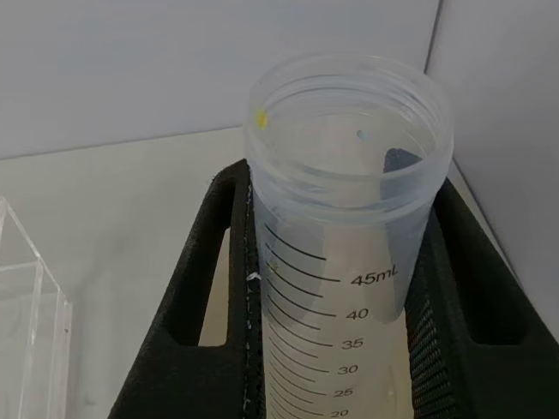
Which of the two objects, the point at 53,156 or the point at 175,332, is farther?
the point at 53,156

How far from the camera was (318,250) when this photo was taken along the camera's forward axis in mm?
99

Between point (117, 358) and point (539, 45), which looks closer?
point (539, 45)

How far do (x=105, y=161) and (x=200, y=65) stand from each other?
76 millimetres

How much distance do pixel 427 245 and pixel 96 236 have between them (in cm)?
20.4

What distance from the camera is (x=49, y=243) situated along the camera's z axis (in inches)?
10.55

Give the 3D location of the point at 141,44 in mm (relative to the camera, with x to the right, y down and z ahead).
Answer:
(-66, -79, 265)

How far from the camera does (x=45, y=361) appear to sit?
22.5 centimetres

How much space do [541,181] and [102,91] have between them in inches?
8.21

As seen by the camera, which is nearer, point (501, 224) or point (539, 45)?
point (539, 45)

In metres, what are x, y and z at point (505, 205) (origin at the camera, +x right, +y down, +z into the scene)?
(0.100, -0.002, 0.247)

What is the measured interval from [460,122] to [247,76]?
11.1 cm

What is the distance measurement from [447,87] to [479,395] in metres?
0.241

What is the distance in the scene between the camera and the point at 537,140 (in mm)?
215

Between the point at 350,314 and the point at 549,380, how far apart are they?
1.58 inches

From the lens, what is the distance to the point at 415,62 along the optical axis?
0.301 meters

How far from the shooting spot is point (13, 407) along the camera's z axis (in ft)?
0.692

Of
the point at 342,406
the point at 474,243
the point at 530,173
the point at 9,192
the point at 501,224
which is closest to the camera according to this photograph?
the point at 474,243

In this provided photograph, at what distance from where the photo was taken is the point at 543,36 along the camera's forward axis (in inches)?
7.86

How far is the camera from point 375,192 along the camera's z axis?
91 millimetres

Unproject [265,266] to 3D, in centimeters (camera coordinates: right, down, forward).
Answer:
(-0.3, 1.1, 10.9)

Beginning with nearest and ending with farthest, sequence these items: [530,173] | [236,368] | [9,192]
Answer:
[236,368]
[530,173]
[9,192]

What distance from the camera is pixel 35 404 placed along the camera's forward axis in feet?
0.696
